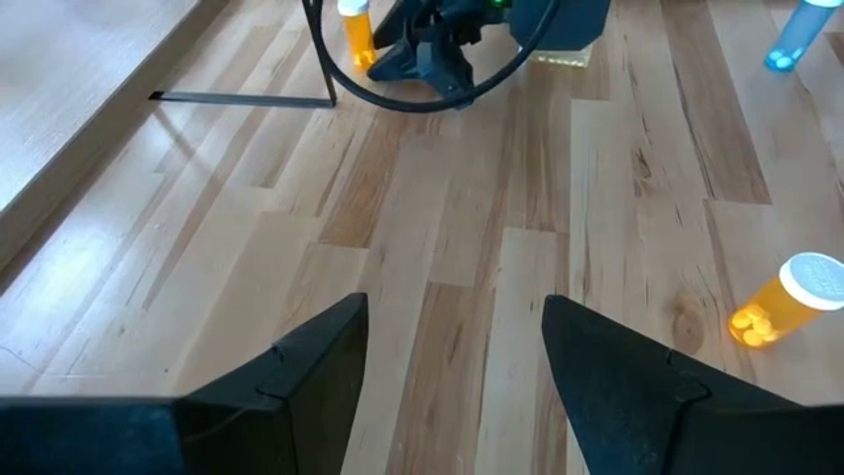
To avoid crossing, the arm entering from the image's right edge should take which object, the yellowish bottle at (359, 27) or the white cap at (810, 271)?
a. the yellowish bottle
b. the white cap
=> b.
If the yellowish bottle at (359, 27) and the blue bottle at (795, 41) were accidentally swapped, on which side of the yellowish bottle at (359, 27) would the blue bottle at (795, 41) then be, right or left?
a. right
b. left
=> b.
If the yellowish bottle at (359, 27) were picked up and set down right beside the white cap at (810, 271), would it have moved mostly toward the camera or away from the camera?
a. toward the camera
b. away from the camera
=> a.
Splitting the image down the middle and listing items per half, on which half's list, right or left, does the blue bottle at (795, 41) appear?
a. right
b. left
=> a.
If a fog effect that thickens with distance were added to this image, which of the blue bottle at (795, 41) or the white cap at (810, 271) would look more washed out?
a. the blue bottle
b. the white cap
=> a.
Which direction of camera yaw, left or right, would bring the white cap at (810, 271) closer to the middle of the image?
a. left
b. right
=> b.
